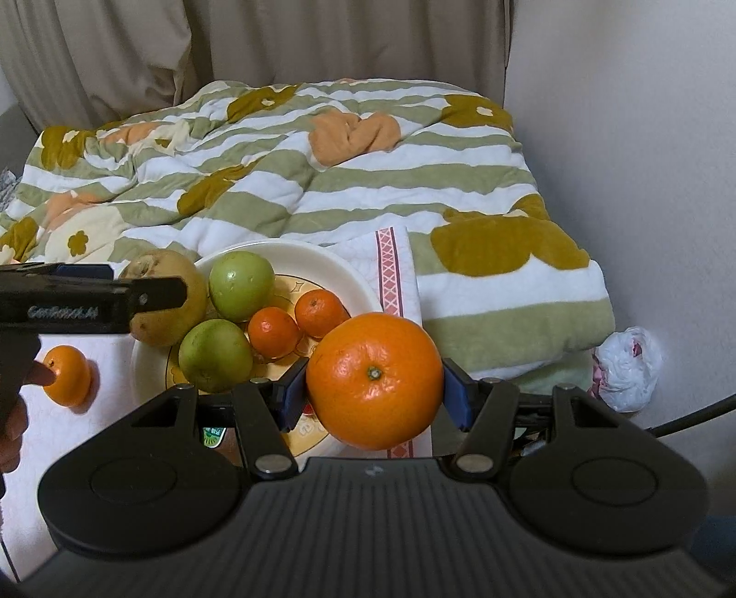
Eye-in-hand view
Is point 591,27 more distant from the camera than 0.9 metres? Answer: No
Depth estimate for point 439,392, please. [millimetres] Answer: 118 millimetres, roughly.
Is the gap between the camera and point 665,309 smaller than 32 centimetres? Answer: No
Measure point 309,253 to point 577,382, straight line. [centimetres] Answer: I'd say 48.6 centimetres.
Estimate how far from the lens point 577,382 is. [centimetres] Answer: It's 48.8 centimetres away.
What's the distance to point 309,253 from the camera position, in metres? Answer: It's about 0.283 metres away.
